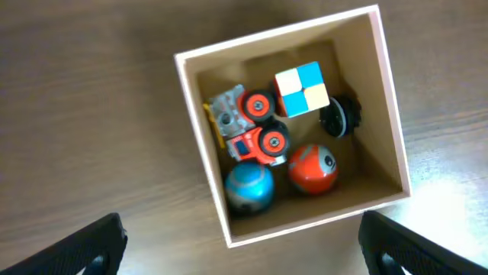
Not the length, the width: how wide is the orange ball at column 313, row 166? 5.5 cm
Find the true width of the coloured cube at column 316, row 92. 2.5 cm
